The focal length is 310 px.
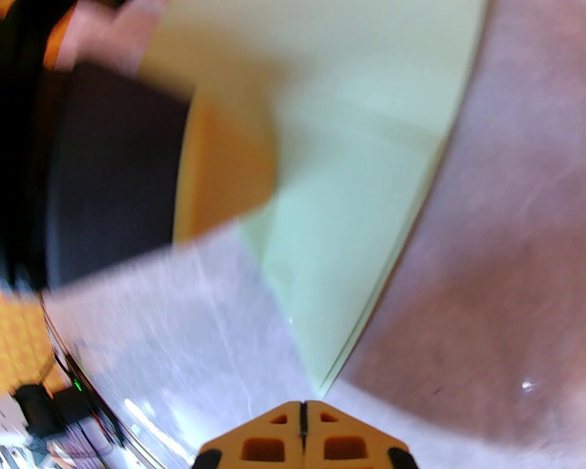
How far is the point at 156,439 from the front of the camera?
0.216 metres

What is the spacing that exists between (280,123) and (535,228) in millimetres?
90

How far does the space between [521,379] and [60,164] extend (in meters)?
0.135

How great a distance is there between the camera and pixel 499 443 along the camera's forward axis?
73 mm

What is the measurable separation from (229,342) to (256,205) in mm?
71

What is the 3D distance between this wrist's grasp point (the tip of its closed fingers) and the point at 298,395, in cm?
2.8

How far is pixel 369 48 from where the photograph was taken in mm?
80

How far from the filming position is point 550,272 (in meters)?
0.062

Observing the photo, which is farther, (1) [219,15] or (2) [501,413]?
(1) [219,15]

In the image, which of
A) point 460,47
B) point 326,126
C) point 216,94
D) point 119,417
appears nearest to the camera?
point 460,47

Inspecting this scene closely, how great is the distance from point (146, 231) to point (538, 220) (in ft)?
0.324

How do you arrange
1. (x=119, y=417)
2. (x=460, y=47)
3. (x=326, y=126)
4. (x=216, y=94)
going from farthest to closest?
(x=119, y=417) > (x=216, y=94) > (x=326, y=126) > (x=460, y=47)

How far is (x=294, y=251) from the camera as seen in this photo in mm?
107

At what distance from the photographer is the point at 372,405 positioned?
9.8 centimetres

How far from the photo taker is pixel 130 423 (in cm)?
24.9

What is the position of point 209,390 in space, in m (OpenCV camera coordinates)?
(-0.047, 0.075, 0.148)

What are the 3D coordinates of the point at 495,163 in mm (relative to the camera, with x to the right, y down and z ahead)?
(54, -24, 68)

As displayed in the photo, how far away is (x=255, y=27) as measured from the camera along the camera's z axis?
10.1 cm

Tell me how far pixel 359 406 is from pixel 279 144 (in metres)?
0.099

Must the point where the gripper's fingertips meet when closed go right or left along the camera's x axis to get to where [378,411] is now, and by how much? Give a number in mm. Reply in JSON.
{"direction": "right", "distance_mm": 27}

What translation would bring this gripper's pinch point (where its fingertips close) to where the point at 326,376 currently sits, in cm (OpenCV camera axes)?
(0.9, -0.3, 1.8)

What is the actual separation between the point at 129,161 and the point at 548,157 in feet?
0.344

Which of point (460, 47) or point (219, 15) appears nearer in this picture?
point (460, 47)

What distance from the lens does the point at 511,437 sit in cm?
7.0

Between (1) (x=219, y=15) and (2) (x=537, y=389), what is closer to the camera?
(2) (x=537, y=389)

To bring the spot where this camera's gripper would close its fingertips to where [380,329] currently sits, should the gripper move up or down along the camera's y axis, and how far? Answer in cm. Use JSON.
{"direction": "up", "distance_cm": 2.4}

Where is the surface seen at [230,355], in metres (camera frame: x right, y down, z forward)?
(-0.031, 0.048, 0.133)
